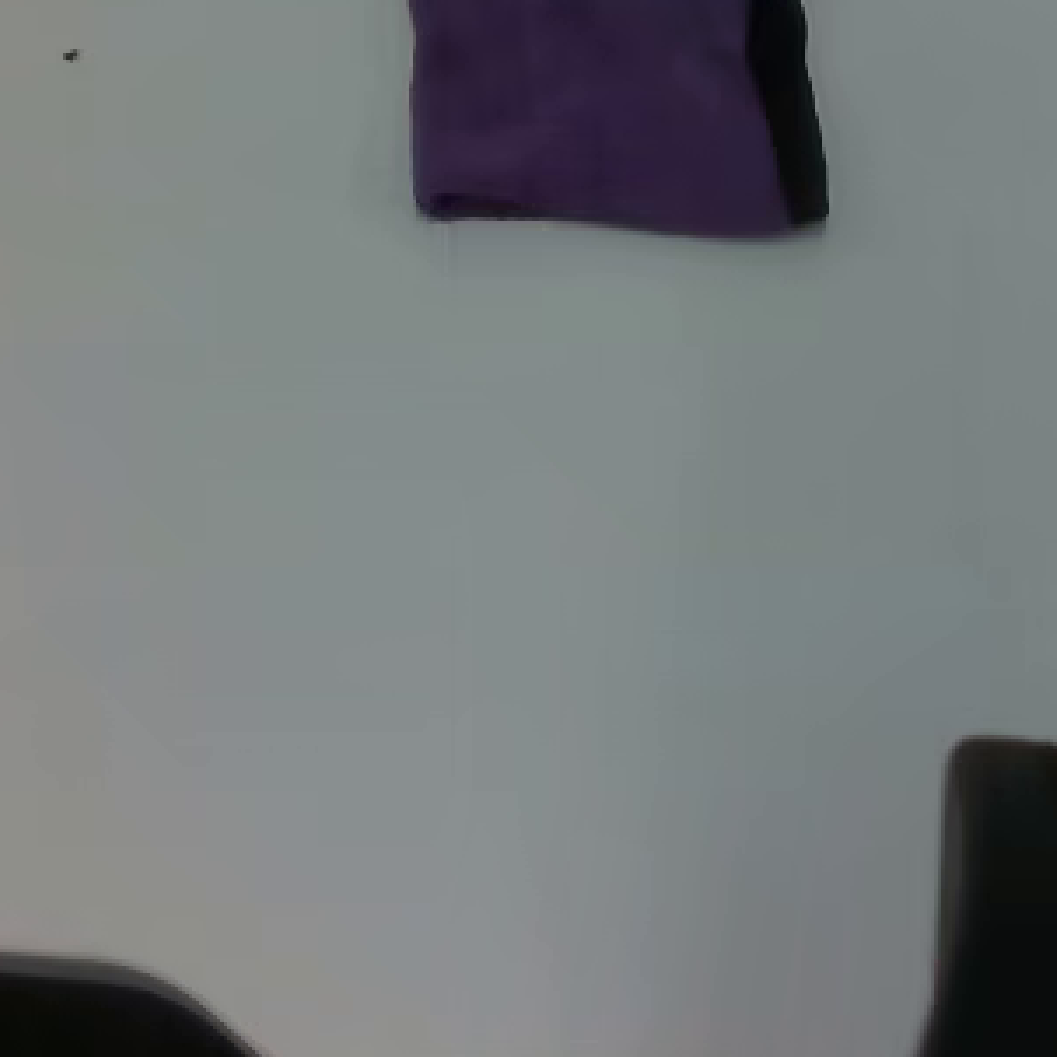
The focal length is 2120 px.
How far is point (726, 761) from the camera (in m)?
0.493
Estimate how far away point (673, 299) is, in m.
0.559
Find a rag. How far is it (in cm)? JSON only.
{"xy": [614, 75], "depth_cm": 58.8}
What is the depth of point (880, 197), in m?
0.580
